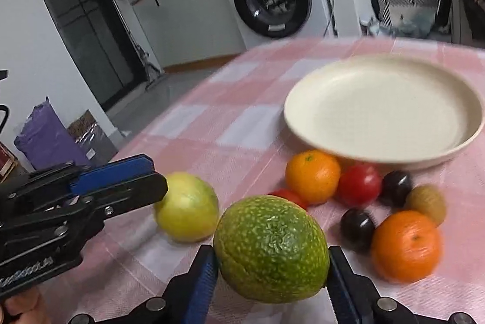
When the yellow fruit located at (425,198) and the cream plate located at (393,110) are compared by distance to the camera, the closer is the yellow fruit.
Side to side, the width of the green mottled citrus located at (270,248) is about 2 inches.
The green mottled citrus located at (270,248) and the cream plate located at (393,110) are 7 inches apart.
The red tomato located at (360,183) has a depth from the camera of 6 inches.
